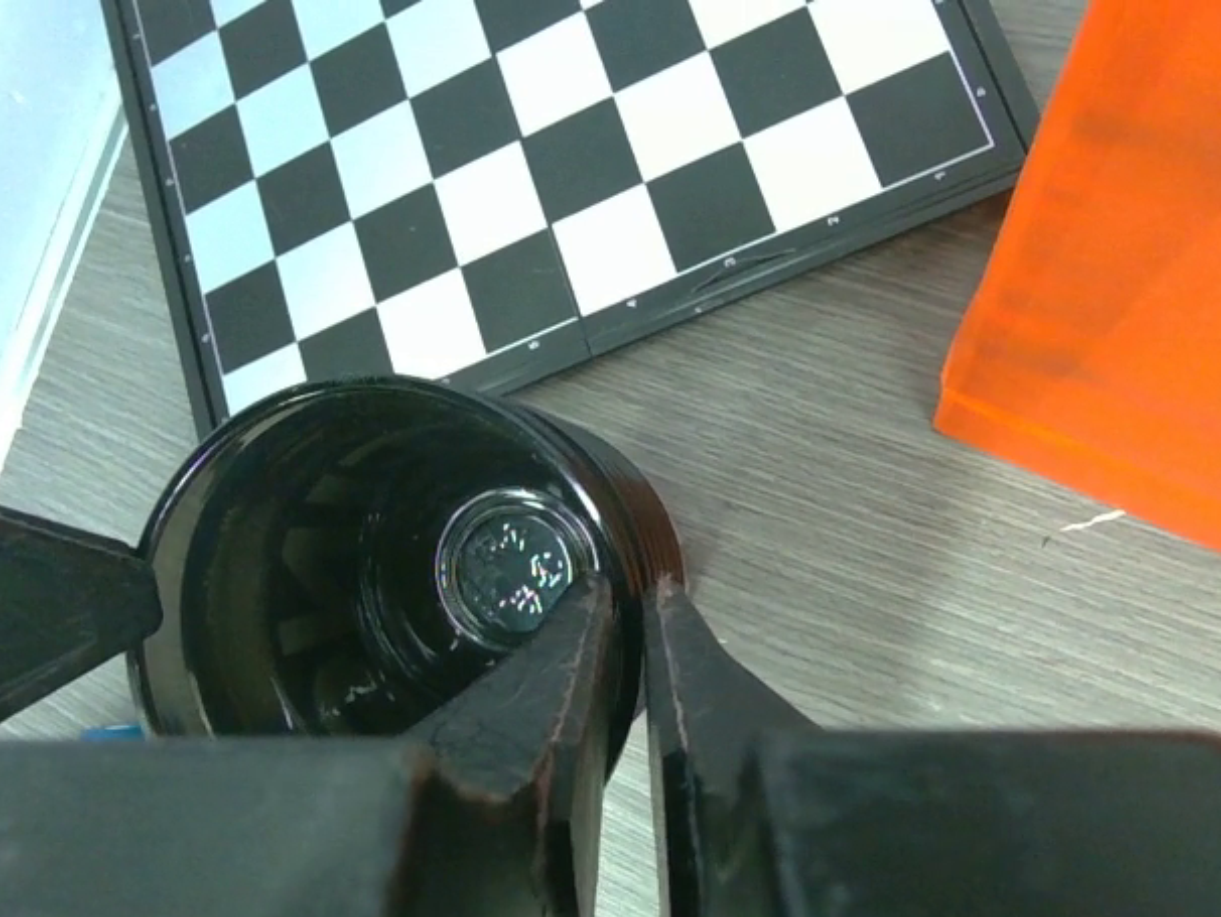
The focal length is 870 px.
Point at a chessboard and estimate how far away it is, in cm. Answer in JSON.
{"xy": [478, 182], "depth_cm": 31.3}
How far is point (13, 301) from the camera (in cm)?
42.7
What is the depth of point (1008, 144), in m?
0.27
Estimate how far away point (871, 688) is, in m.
0.28
